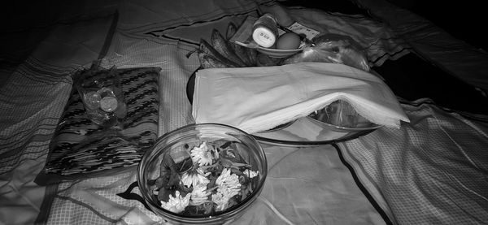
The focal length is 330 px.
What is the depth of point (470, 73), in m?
0.802
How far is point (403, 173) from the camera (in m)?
0.563
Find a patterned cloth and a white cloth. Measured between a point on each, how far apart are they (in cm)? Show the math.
Patterned cloth: at (98, 140), depth ≈ 55.4 cm
White cloth: at (289, 95), depth ≈ 56.5 cm
Gap in the image plane ≈ 33.3 cm
Depth gap = 56.5 - 55.4 = 1.1 cm
Total distance = √(gap in the image plane² + depth gap²) = √(33.3² + 1.1²) = 33.3 cm
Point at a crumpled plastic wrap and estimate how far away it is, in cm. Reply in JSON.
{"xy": [332, 52], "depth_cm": 68.0}
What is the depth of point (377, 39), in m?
0.885
